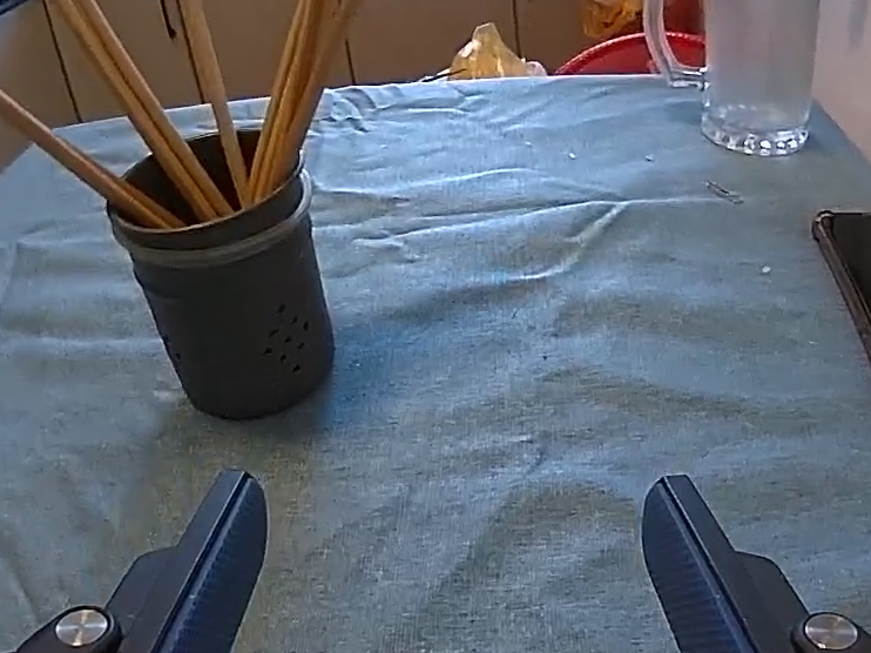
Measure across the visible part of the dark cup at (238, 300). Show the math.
Actual size: about 7.0 cm
Edges: (154, 319), (320, 283)
Apparent size = sqrt((320 - 154)^2 + (319 - 283)^2) = 170 px
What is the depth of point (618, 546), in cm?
23.7
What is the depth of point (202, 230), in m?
0.242
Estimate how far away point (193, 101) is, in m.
1.579
